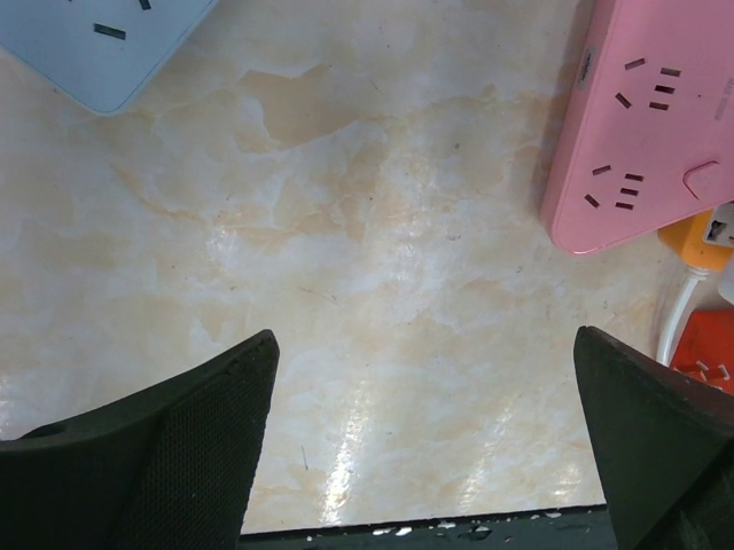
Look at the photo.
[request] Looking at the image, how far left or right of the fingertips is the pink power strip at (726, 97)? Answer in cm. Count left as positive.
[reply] -12
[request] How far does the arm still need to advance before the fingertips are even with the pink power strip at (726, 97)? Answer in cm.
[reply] 10
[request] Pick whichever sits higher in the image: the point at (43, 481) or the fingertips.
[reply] the fingertips
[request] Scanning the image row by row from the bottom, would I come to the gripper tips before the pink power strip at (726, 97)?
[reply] yes
